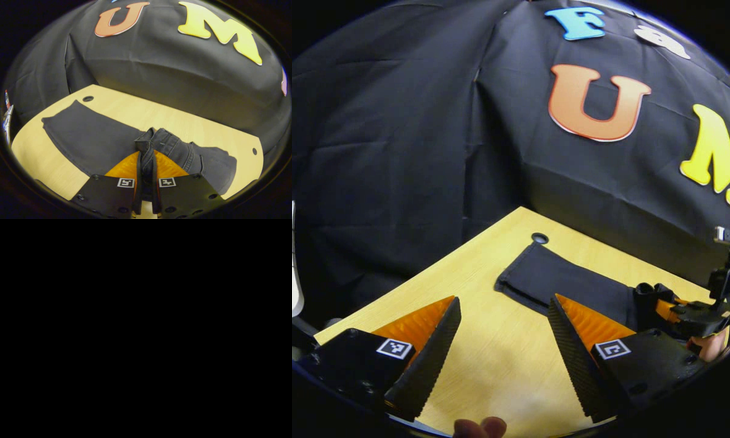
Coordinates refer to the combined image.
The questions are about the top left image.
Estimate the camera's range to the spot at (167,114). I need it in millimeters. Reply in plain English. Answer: Looks like 360 mm.
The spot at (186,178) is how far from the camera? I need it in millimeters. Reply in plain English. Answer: Roughly 60 mm from the viewpoint.
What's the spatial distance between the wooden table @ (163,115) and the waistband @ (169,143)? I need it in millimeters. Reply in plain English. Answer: Just about 173 mm.
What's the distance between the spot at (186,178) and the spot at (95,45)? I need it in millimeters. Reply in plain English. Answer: They're about 680 mm apart.
